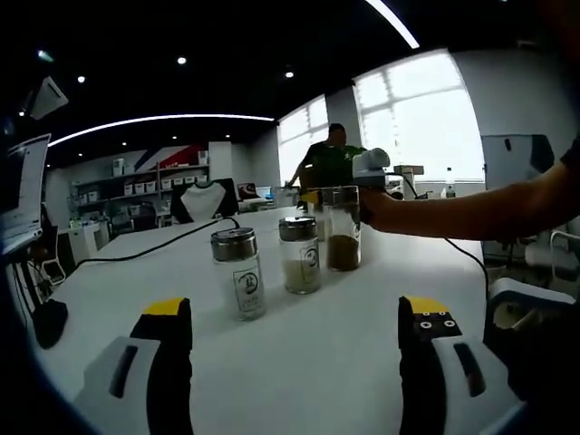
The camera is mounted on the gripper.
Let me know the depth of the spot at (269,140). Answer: 453.4 cm
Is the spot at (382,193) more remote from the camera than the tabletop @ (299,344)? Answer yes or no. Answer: Yes
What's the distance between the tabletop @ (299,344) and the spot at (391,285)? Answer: 13.9 cm
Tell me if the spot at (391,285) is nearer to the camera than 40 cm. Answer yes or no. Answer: Yes
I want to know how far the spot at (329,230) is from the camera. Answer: 27.3 cm
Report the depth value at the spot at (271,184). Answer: 473.4 cm
